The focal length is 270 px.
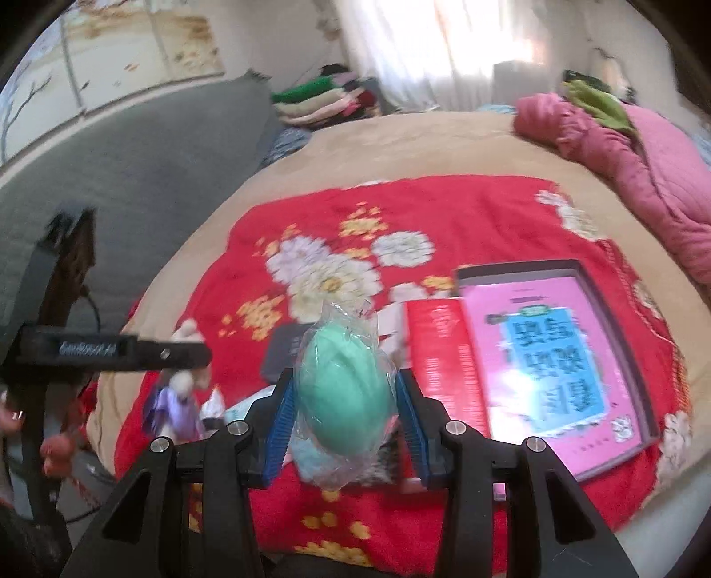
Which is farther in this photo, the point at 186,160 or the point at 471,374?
the point at 186,160

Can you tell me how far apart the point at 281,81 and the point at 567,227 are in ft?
8.40

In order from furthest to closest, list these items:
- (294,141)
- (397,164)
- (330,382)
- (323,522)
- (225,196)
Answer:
(294,141) → (225,196) → (397,164) → (323,522) → (330,382)

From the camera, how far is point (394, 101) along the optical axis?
2.06 m

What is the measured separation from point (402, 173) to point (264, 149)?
0.99 metres

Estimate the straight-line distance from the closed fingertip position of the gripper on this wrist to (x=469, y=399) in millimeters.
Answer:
124

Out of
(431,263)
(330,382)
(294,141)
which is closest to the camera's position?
(330,382)

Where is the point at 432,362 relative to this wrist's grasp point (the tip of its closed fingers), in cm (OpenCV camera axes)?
(7.1, 1.4, 9.9)

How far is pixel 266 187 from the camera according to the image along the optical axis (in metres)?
0.93

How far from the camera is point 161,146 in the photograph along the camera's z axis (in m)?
0.69

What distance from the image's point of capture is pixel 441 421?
0.08m

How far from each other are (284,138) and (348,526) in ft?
5.75

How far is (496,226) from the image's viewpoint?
0.47 m

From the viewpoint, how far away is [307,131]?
149.5 centimetres

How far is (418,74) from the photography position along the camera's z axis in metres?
1.83

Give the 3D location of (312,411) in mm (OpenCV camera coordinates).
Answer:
(-15, 44, 106)

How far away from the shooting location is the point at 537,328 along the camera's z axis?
0.30 metres

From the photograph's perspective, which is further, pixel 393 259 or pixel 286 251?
pixel 286 251

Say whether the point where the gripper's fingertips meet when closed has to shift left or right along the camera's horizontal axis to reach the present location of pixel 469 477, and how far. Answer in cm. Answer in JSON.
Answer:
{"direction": "right", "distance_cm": 2.9}

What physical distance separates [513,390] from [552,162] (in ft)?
2.82

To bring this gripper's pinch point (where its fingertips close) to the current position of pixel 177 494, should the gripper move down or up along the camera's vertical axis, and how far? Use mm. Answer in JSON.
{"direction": "down", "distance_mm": 17}

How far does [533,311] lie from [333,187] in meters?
0.64

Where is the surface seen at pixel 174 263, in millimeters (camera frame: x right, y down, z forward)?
(-524, -120, 692)

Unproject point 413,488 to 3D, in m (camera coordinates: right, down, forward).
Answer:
(0.055, 0.160, 0.195)

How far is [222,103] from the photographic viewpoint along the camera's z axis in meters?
1.01

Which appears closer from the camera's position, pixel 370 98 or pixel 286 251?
pixel 286 251

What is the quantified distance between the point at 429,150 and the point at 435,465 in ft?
3.35
